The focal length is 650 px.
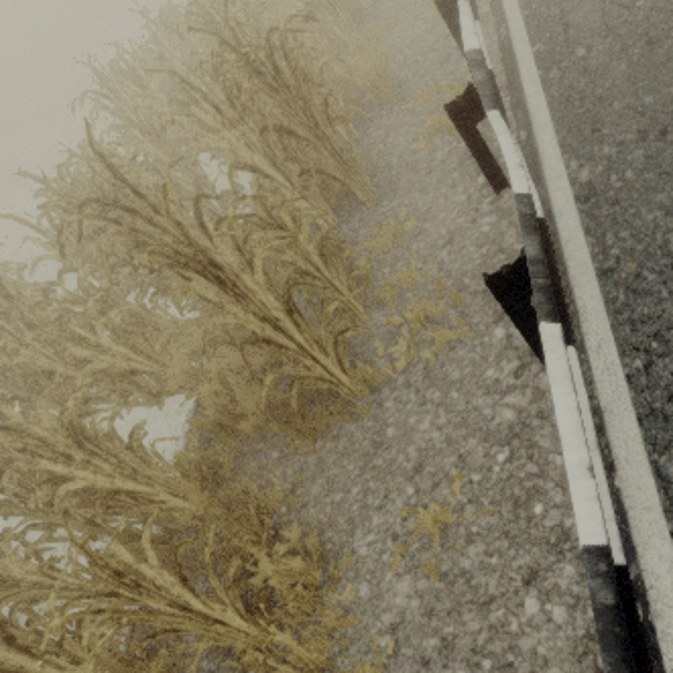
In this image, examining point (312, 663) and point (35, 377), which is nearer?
point (312, 663)

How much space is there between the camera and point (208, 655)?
423 cm

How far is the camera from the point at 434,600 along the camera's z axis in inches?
136

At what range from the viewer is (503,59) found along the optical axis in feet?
20.7

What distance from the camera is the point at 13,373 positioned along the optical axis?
23.4 feet

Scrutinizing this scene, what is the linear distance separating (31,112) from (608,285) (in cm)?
2574

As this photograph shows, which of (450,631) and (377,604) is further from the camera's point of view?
(377,604)

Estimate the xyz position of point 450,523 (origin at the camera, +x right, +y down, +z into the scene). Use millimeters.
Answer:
(664, 1045, 3667)

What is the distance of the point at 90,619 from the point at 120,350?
7.07 feet

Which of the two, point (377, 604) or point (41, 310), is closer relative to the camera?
point (377, 604)

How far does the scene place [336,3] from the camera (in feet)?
30.6

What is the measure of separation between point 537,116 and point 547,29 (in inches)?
54.7

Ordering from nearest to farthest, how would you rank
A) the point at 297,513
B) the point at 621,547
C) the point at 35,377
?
1. the point at 621,547
2. the point at 297,513
3. the point at 35,377

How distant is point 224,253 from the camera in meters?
3.81

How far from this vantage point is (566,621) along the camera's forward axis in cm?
294

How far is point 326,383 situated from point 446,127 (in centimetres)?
317

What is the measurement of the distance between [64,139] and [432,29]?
13999 millimetres

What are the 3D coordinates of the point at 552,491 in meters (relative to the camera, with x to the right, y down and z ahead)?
(1.15, 0.81, 3.34)

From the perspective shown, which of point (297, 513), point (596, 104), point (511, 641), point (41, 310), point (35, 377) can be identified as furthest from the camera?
point (41, 310)

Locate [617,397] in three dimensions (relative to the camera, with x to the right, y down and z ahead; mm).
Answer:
(1491, 324, 3257)

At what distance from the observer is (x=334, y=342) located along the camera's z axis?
14.2ft

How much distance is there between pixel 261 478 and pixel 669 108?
3.93 meters
